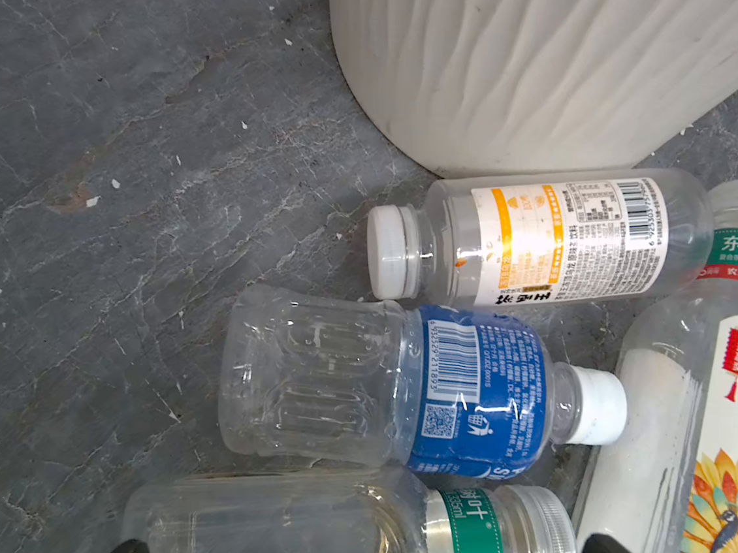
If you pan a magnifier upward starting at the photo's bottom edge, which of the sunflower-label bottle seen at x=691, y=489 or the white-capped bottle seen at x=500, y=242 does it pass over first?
the sunflower-label bottle

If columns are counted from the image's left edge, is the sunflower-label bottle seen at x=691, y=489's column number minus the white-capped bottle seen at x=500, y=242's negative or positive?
positive

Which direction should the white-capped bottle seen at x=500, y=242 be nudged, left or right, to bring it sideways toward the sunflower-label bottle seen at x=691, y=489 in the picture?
right

